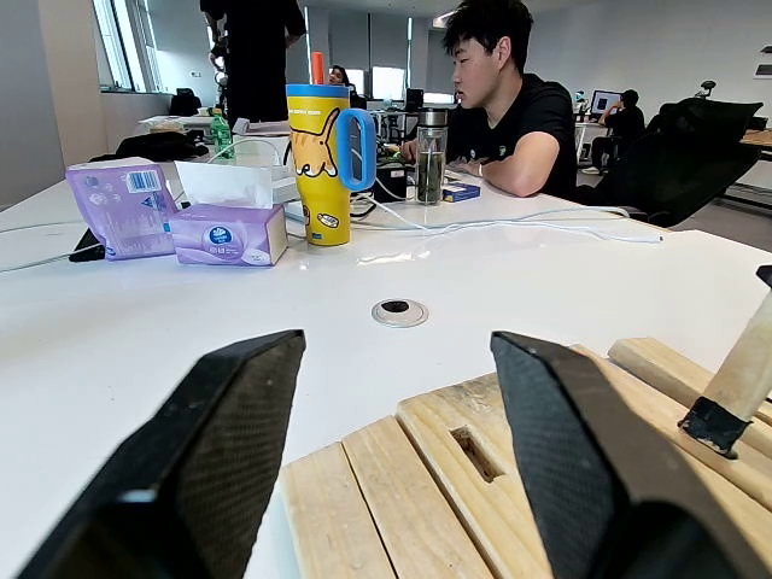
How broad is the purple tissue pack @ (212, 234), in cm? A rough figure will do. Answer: 7
